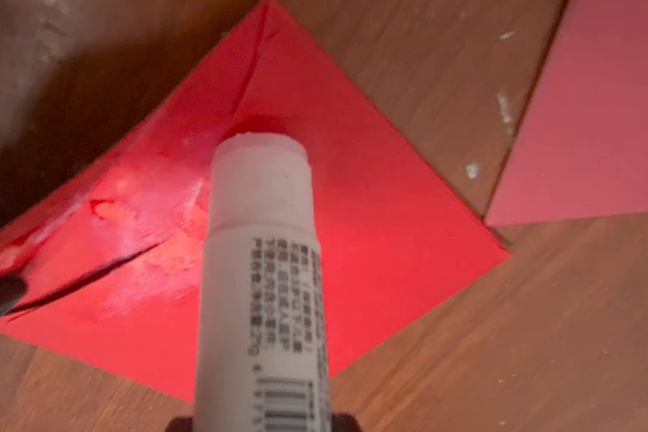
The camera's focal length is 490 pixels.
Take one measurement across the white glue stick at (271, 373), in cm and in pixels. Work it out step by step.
True span: about 2.2 cm
Endpoints: (197, 373), (328, 373)
Apparent span = 328 - 197 = 131 px
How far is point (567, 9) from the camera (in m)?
0.111
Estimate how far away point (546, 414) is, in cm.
22.3
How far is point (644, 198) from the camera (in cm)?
15.1
